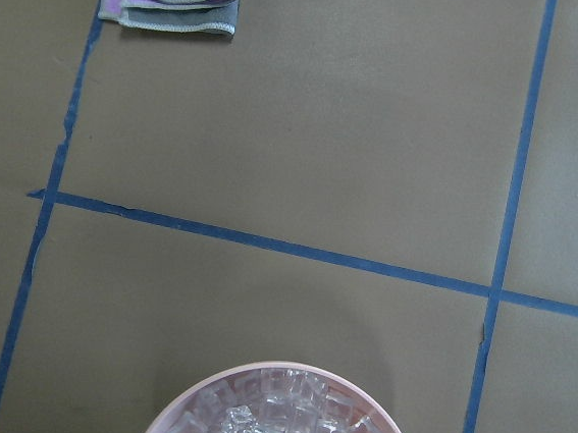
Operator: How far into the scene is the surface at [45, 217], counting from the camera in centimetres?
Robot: 41.5
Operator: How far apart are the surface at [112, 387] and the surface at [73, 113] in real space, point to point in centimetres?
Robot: 24.1
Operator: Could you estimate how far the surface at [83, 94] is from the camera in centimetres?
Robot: 42.3
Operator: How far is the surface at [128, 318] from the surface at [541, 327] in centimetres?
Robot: 36.8
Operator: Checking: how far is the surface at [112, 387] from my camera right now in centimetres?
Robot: 40.6
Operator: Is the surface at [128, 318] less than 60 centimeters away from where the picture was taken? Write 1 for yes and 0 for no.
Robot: 1
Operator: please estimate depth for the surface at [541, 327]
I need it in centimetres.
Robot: 42.1
